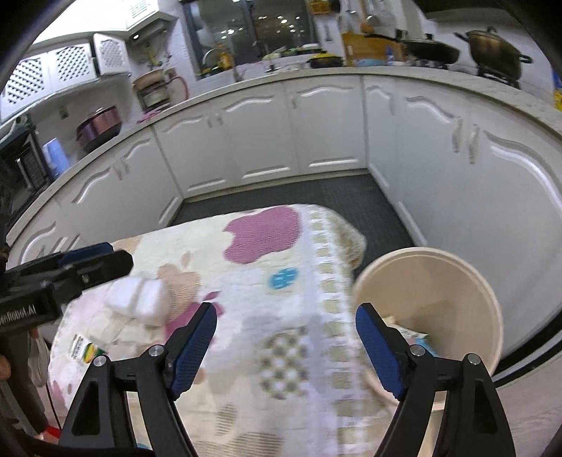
Let me know whether the spot at pixel (243, 406) is farther from the camera than 300 millimetres. Return a boolean. False
hey which is further back, the spot at pixel (457, 346) or the spot at pixel (330, 175)
Use a full sentence. When the spot at pixel (457, 346) and the spot at pixel (330, 175) are compared by camera distance, the farther is the spot at pixel (330, 175).
How far does the spot at pixel (457, 346) sit from the spot at pixel (420, 291)? Use a full sentence. From the spot at pixel (420, 291) to the spot at pixel (457, 346) it is 150 millimetres.
Using depth, how far is the spot at pixel (243, 406) from the spot at pixel (293, 99)? Use a full sentence. Between the spot at pixel (243, 406) and the spot at pixel (293, 99), the distance is 1358 millimetres.
I need to know which is nearer the camera, the spot at pixel (369, 268) or the spot at pixel (293, 99). Use a full sentence. Between the spot at pixel (369, 268) and the spot at pixel (293, 99), the one that comes first in depth is the spot at pixel (369, 268).
Is the spot at pixel (420, 291) located more distant from the camera compared to the spot at pixel (360, 81)? Return a boolean. False
